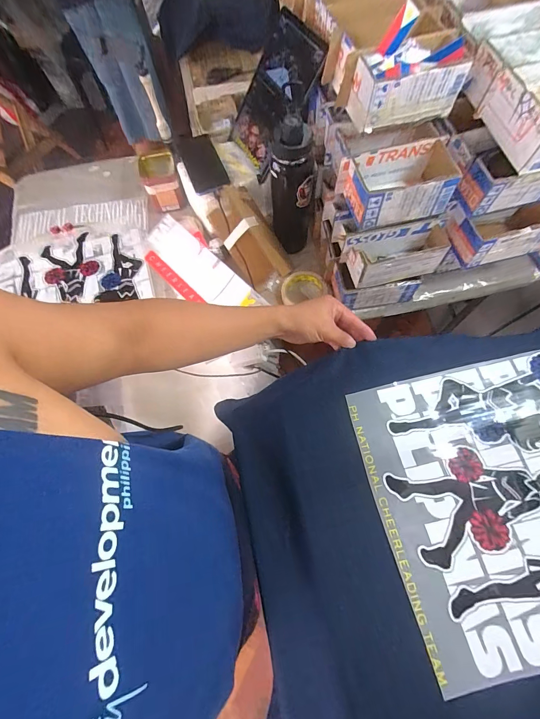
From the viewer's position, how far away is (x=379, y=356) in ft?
1.662

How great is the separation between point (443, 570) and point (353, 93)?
0.707m

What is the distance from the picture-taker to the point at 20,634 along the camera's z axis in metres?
0.145

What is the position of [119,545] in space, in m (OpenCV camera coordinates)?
(-0.093, 0.115, 0.205)

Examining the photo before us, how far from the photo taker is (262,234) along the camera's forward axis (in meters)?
0.720

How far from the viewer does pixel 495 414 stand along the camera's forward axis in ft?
1.562

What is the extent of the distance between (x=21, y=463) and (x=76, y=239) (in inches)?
31.86

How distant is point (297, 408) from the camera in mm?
498

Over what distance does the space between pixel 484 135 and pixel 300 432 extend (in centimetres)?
58.9

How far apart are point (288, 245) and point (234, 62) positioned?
31.89 inches

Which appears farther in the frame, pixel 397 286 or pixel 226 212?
pixel 226 212

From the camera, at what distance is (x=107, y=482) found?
211mm

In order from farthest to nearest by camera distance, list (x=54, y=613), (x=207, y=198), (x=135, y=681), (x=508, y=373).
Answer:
(x=207, y=198) > (x=508, y=373) > (x=135, y=681) > (x=54, y=613)

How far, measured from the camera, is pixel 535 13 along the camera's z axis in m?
0.533

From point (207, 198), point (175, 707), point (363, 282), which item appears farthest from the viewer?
point (207, 198)

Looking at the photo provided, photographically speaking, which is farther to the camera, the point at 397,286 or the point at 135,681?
the point at 397,286

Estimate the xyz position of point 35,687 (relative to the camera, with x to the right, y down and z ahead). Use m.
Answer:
(-0.101, 0.142, 0.143)

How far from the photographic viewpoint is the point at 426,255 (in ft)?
1.884

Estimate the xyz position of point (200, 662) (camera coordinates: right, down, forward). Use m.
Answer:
(-0.056, 0.244, 0.267)

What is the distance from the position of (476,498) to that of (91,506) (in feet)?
1.503

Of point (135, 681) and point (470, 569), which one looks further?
point (470, 569)

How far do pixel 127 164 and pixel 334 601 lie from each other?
107.7 centimetres

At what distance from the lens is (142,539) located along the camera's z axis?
0.748ft
